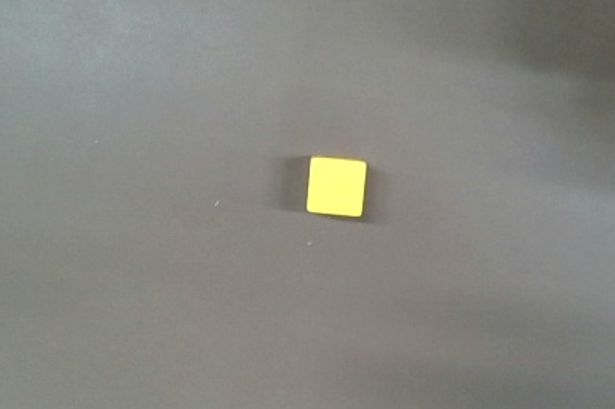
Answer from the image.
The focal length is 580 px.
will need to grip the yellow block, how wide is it Around 5.1 cm.
